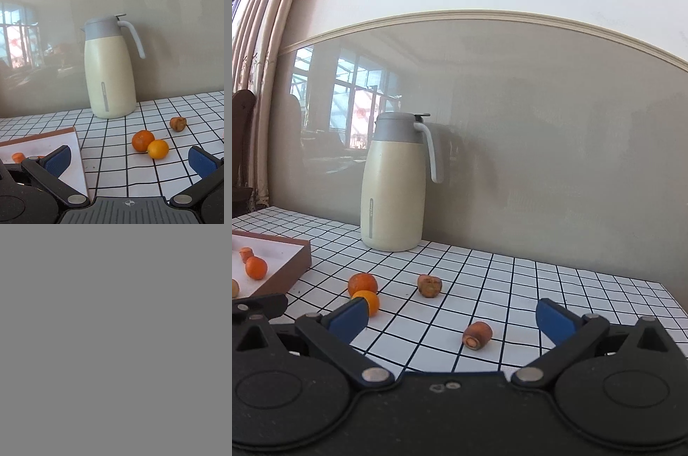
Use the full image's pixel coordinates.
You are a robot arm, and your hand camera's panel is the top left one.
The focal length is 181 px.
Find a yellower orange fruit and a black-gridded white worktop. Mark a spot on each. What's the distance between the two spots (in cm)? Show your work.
Yellower orange fruit: at (158, 149), depth ≈ 29.0 cm
Black-gridded white worktop: at (178, 111), depth ≈ 48.0 cm
Difference in the image plane ≈ 10.2 cm
Depth difference = 48.0 − 29.0 = 19.0 cm
Distance = √(difference in the image plane² + depth difference²) = √(10.2² + 19.0²) = 21.6 cm
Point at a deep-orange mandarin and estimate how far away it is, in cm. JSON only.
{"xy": [142, 140], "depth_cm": 31.3}
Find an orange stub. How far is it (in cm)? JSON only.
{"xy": [18, 156], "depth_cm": 29.5}
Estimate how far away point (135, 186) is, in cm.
24.7
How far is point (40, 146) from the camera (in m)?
0.339
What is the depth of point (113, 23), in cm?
42.7
